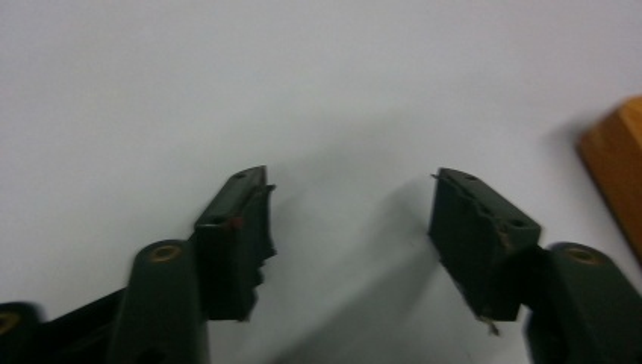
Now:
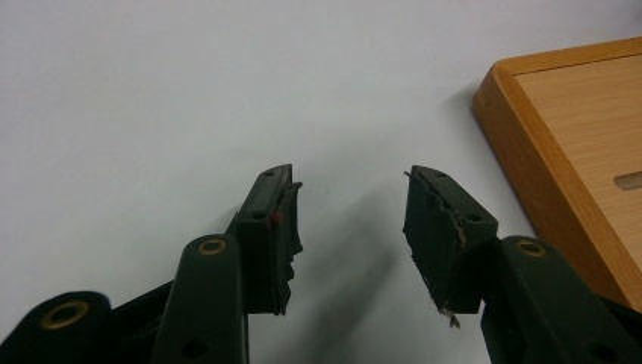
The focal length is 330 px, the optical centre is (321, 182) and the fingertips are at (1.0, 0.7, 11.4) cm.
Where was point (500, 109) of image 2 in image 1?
[626, 158]
